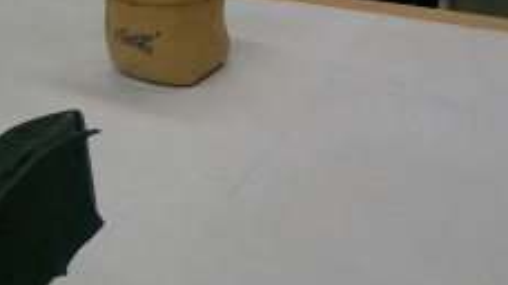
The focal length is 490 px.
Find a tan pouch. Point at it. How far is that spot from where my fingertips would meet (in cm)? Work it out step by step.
Where the fingertips would meet: pixel (327, 141), depth ≈ 11.2 cm
Tan pouch: pixel (165, 16), depth ≈ 30.0 cm
Forward = object depth − fingertip depth = 30.0 − 11.2 = 18.8 cm
Right of the fingertips ≈ -8.5 cm
Down from the fingertips ≈ -6.6 cm
Total distance = √(forward² + right² + down²) = √(18.8² + (-8.5)² + (-6.6)²) = 21.7 cm
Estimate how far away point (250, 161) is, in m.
0.256
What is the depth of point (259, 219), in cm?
21.9
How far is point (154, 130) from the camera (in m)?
0.281
